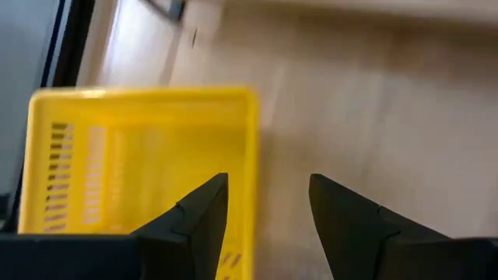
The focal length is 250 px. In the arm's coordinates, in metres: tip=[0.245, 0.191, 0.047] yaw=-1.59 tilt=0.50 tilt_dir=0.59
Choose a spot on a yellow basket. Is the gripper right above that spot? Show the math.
Yellow basket: pixel (140, 155)
Spot straight below the gripper: (295, 175)
Error right in the picture ≈ -0.121 m
Error up in the picture ≈ 0.015 m
Picture right, in the arm's axes = (cos(yaw), sin(yaw)) = (cos(-1.59), sin(-1.59)) = (-0.019, -1.000)
Picture up, in the arm's axes = (-sin(yaw), cos(yaw)) = (1.000, -0.019)
Move = error right × picture right + error up × picture up = -0.121 × (-0.019, -1.000) + 0.015 × (1.000, -0.019) = (0.017, 0.121) m
New position = tip + move = (0.245, 0.191) + (0.017, 0.121) = (0.262, 0.312) m
Distance to move = √(0.017² + 0.121²) = 0.122 m
Lined up (within 0.02 m)? 0.122 ≥ 0.02, so no
